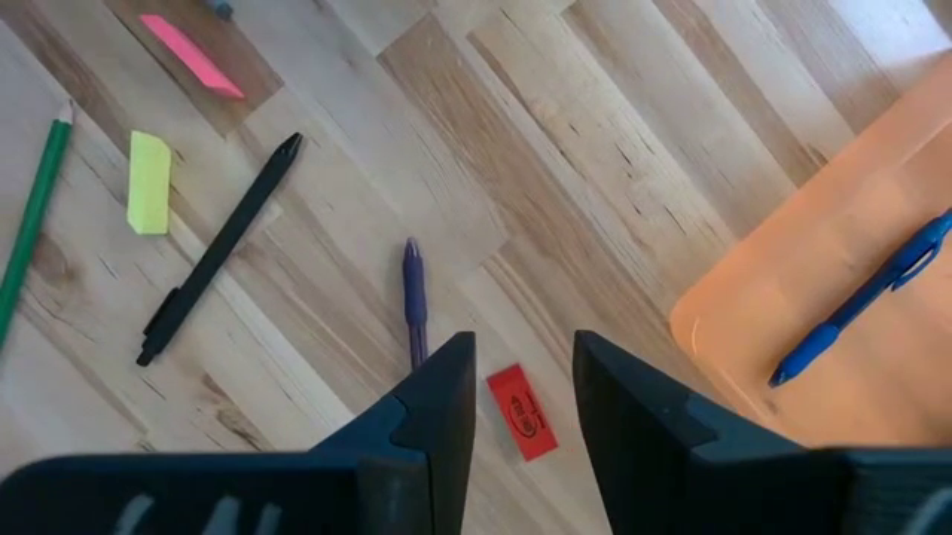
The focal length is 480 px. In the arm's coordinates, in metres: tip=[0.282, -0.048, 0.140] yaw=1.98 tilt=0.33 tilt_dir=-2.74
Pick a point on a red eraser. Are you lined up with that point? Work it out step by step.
Red eraser: at (521, 407)
Spot straight below the gripper: (504, 295)
Gap right in the picture ≈ 0.008 m
Gap up in the picture ≈ -0.060 m
Picture right, in the arm's axes = (cos(yaw), sin(yaw)) = (cos(1.98), sin(1.98)) = (-0.398, 0.917)
Picture up, in the arm's axes = (-sin(yaw), cos(yaw)) = (-0.917, -0.398)
Move = gap right * picture right + gap up * picture up = 0.008 * (-0.398, 0.917) + (-0.060) * (-0.917, -0.398) = (0.052, 0.031) m
Goal = tip + move = (0.282, -0.048) + (0.052, 0.031) = (0.334, -0.017) m
Distance to move = sqrt(0.052^2 + 0.031^2) = 0.061 m
Lined up (within 0.02 m)? 0.061 >= 0.02, so no
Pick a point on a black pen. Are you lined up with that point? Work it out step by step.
Black pen: at (173, 311)
Spot straight below the gripper: (504, 295)
Gap right in the picture ≈ -0.173 m
Gap up in the picture ≈ -0.007 m
Picture right, in the arm's axes = (cos(yaw), sin(yaw)) = (cos(1.98), sin(1.98)) = (-0.398, 0.917)
Picture up, in the arm's axes = (-sin(yaw), cos(yaw)) = (-0.917, -0.398)
Move = gap right * picture right + gap up * picture up = -0.173 * (-0.398, 0.917) + (-0.007) * (-0.917, -0.398) = (0.075, -0.156) m
Goal = tip + move = (0.282, -0.048) + (0.075, -0.156) = (0.357, -0.204) m
Distance to move = sqrt(0.075^2 + (-0.156)^2) = 0.173 m
Lined up (within 0.02 m)? 0.173 >= 0.02, so no
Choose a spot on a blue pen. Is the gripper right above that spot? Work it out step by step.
Blue pen: at (917, 253)
Spot straight below the gripper: (504, 295)
Gap right in the picture ≈ 0.225 m
Gap up in the picture ≈ 0.022 m
Picture right, in the arm's axes = (cos(yaw), sin(yaw)) = (cos(1.98), sin(1.98)) = (-0.398, 0.917)
Picture up, in the arm's axes = (-sin(yaw), cos(yaw)) = (-0.917, -0.398)
Move = gap right * picture right + gap up * picture up = 0.225 * (-0.398, 0.917) + 0.022 * (-0.917, -0.398) = (-0.110, 0.198) m
Goal = tip + move = (0.282, -0.048) + (-0.110, 0.198) = (0.172, 0.150) m
Distance to move = sqrt((-0.110)^2 + 0.198^2) = 0.227 m
Lined up (within 0.02 m)? 0.227 >= 0.02, so no
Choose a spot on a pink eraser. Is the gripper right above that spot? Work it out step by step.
Pink eraser: at (167, 31)
Spot straight below the gripper: (504, 295)
Gap right in the picture ≈ -0.163 m
Gap up in the picture ≈ 0.129 m
Picture right, in the arm's axes = (cos(yaw), sin(yaw)) = (cos(1.98), sin(1.98)) = (-0.398, 0.917)
Picture up, in the arm's axes = (-sin(yaw), cos(yaw)) = (-0.917, -0.398)
Move = gap right * picture right + gap up * picture up = -0.163 * (-0.398, 0.917) + 0.129 * (-0.917, -0.398) = (-0.053, -0.201) m
Goal = tip + move = (0.282, -0.048) + (-0.053, -0.201) = (0.229, -0.249) m
Distance to move = sqrt((-0.053)^2 + (-0.201)^2) = 0.208 m
Lined up (within 0.02 m)? 0.208 >= 0.02, so no
